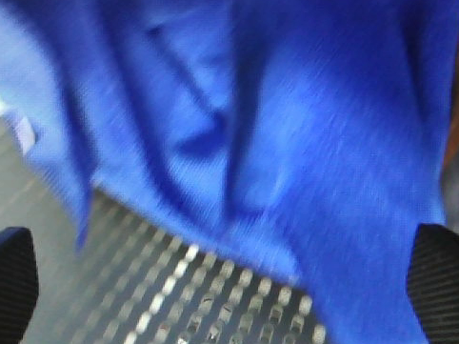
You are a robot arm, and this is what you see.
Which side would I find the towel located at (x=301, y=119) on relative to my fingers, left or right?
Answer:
right
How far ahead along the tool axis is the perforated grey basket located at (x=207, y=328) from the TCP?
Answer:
71 mm
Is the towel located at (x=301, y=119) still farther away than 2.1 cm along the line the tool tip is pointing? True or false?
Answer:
true
